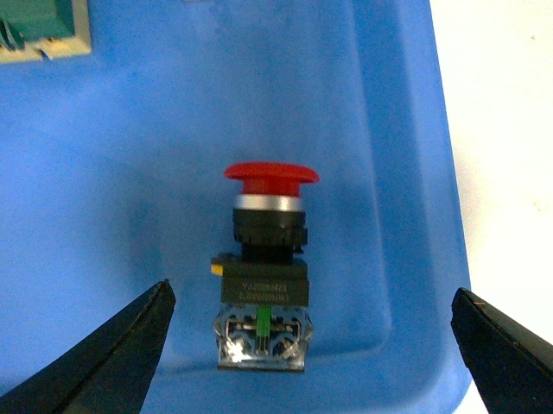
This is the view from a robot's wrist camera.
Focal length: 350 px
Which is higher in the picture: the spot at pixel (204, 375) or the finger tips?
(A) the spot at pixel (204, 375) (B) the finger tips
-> B
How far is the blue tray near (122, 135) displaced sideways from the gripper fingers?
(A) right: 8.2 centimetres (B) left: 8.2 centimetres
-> B
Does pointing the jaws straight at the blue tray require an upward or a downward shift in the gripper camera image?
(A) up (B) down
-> A
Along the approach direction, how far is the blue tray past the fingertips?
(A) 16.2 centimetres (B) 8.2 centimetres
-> B
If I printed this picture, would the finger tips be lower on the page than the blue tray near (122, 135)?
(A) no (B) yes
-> B
